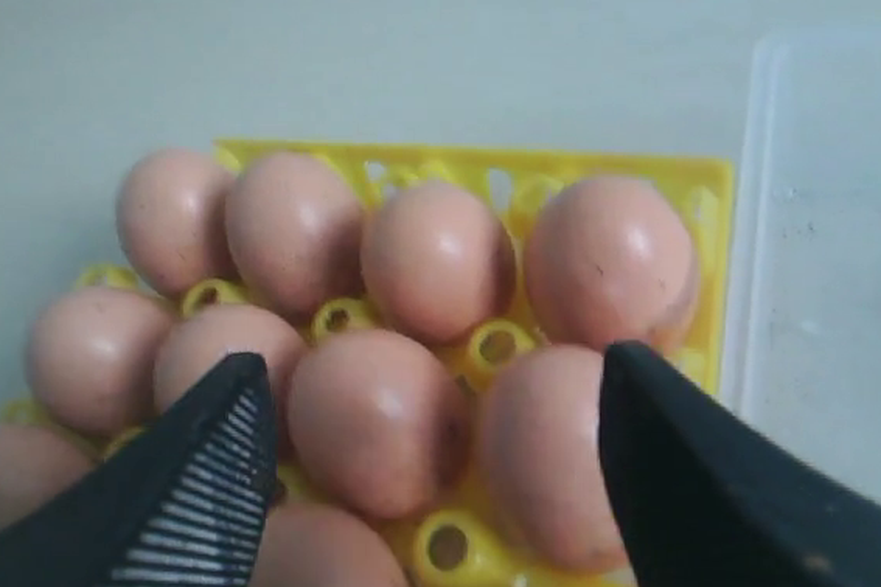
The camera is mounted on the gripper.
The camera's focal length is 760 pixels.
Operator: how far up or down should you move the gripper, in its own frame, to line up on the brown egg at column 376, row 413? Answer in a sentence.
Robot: The up/down offset of the brown egg at column 376, row 413 from the tool axis, in the tool frame, is 3.1 centimeters down.
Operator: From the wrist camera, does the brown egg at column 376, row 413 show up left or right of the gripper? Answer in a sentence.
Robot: I'd say left.
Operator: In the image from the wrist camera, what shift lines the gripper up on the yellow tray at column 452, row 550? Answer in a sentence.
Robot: Move the gripper 0.5 centimeters to the right and 5.8 centimeters down.
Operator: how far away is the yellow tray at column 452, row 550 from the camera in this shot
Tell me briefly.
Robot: Estimated at 16.6 centimeters.
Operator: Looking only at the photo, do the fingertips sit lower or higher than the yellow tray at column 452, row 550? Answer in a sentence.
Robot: In the photo, the fingertips appear higher than the yellow tray at column 452, row 550.
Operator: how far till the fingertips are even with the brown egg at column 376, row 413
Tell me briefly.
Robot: Something like 3.9 centimeters.
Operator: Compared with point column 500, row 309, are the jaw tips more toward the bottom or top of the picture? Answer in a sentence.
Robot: The jaw tips are nearer the bottom of the picture than point column 500, row 309.
